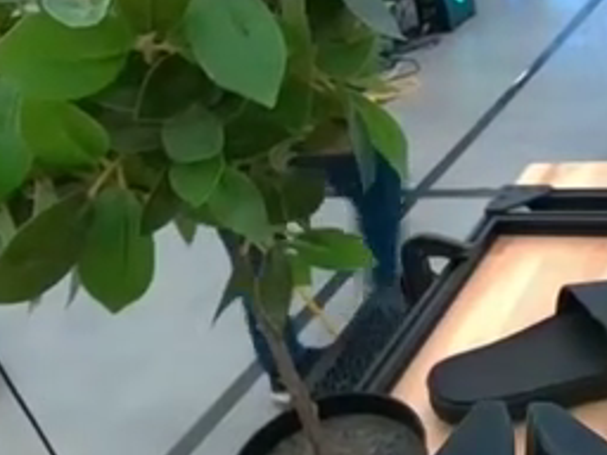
**Say how far the spot at pixel (522,271) is from the spot at pixel (266,17). Use cm. Answer in a sentence.**
Measured point to point, the spot at pixel (522,271) and the spot at pixel (266,17) are 56.0 cm apart.

**what is the distance from camera to the spot at pixel (522,271) minus the distance to the spot at pixel (356,453)
Use cm. Answer in a sentence.**
Seen from the camera, the spot at pixel (522,271) lies further off than the spot at pixel (356,453) by about 28.0 cm.

**Does the spot at pixel (27,370) appear deeper in the image than the spot at pixel (96,62)? Return a boolean.**
true

**Which has the lower depth value, the spot at pixel (114,335) or the spot at pixel (266,17)? Answer in a sentence.**
The nearer to the camera, of the spot at pixel (114,335) and the spot at pixel (266,17), is the spot at pixel (266,17).

**Work out how far the spot at pixel (560,8) is from the camera's viewpoint. Use cm. Answer in a sentence.**
The camera depth at the spot at pixel (560,8) is 477.4 cm.

**What is the Euclidean distance between the spot at pixel (96,62) and the spot at pixel (560,8) in cm? Answer in a sentence.**
The actual distance between the spot at pixel (96,62) and the spot at pixel (560,8) is close to 502.0 cm.

